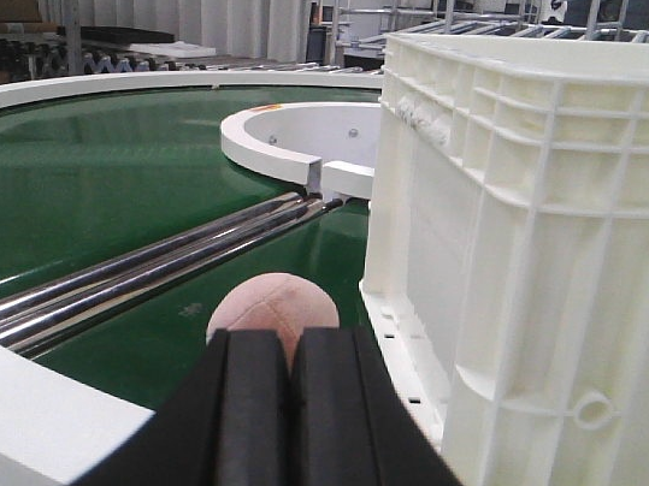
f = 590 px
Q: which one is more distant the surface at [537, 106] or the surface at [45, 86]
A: The surface at [45, 86].
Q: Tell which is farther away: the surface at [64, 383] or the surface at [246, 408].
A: The surface at [64, 383].
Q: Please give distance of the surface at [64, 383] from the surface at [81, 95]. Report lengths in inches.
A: 50.2 inches.
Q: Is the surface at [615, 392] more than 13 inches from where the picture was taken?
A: No.
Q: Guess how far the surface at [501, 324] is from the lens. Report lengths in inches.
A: 10.4 inches.
